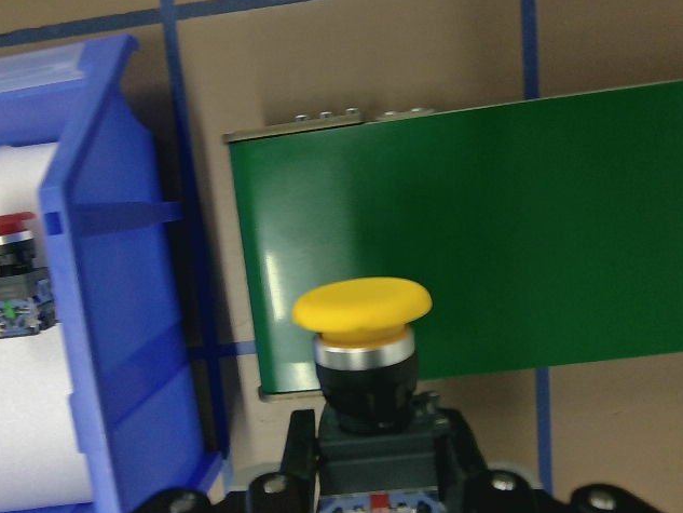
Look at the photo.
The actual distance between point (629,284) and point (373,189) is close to 15 cm.
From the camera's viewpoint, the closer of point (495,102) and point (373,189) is point (373,189).
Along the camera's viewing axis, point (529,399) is 36 cm out.
